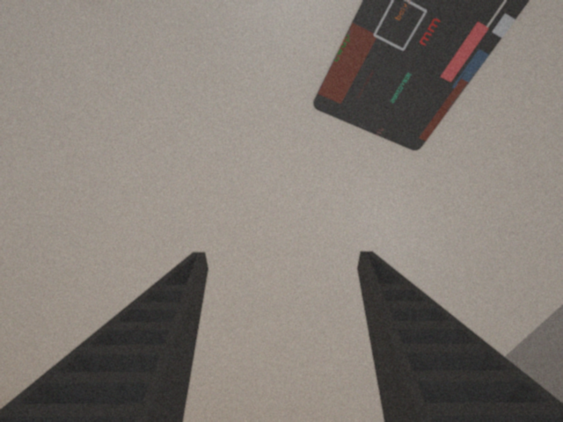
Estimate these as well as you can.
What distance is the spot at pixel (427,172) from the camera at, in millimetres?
163

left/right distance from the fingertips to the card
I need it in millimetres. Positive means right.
49

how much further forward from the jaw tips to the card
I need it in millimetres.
67

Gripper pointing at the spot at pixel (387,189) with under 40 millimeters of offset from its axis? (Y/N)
N.

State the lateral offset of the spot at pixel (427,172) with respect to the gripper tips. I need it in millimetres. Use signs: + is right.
68

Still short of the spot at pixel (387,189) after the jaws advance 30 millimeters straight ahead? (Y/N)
Y.

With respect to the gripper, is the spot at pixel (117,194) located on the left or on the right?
left

